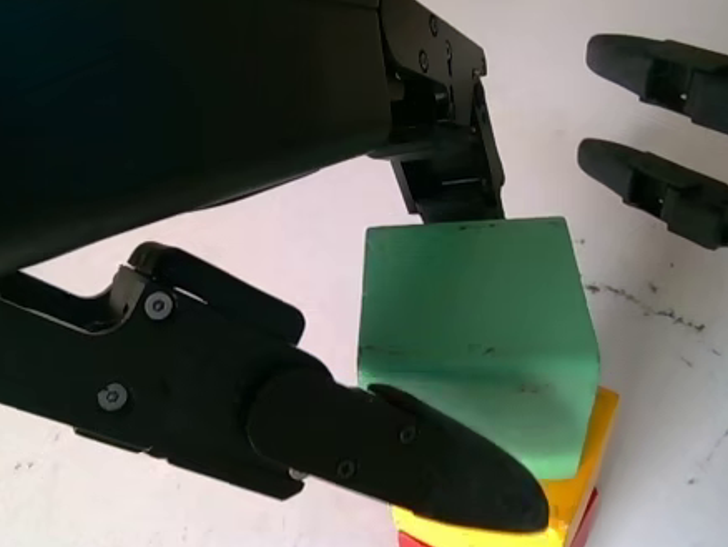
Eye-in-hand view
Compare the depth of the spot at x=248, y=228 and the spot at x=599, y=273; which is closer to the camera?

I'd say the spot at x=599, y=273.

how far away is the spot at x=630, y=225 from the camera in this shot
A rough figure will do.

Maybe 38 cm.

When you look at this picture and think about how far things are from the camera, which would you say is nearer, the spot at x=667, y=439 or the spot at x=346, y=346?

The spot at x=667, y=439 is in front.

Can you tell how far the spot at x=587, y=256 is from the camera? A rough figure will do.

Roughly 36 cm from the viewpoint.

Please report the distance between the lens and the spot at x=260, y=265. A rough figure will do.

The spot at x=260, y=265 sits about 39 cm away.

